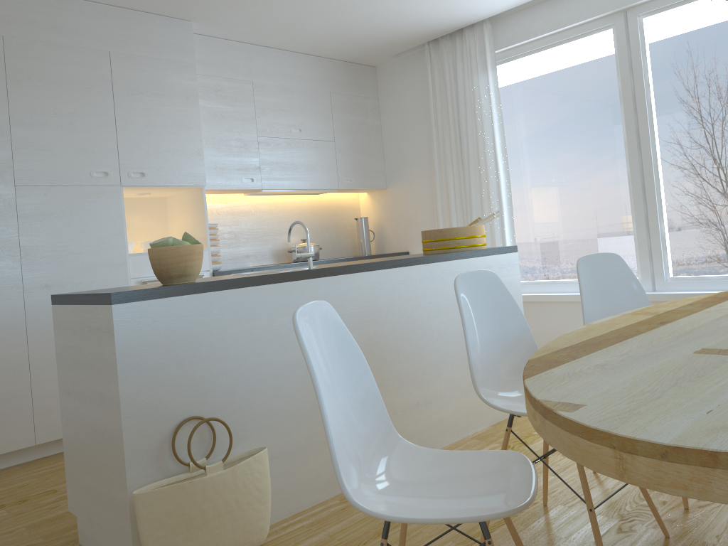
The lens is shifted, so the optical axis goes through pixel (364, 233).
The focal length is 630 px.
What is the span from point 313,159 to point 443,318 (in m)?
2.49

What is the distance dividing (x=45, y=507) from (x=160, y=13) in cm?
303

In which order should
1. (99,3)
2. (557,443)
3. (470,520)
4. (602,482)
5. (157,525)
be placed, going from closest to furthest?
(557,443) < (470,520) < (157,525) < (602,482) < (99,3)

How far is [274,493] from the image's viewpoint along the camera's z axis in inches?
95.4

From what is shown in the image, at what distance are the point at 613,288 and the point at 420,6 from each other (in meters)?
2.64

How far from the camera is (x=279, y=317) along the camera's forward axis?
98.6 inches

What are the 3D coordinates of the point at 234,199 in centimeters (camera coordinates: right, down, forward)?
(-107, -28, 518)

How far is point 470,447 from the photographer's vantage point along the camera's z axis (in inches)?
121

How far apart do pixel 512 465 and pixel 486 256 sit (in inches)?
81.2

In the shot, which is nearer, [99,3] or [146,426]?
[146,426]

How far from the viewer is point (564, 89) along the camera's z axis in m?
4.65

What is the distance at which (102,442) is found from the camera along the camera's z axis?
2.17 meters

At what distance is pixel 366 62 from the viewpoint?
18.9 ft

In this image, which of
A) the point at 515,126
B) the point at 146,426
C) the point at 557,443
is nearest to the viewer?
the point at 557,443

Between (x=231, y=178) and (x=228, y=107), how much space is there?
538 mm

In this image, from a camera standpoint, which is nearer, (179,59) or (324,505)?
(324,505)

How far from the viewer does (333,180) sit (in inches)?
214

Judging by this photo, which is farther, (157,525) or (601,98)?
(601,98)

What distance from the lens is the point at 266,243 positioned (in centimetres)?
537

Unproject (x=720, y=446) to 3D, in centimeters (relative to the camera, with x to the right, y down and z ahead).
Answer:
(45, 27, 80)

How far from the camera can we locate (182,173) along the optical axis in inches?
167

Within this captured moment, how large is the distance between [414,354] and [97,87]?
2.56 m

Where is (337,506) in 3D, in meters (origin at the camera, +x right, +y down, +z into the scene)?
(-0.11, 1.09, 2.52)
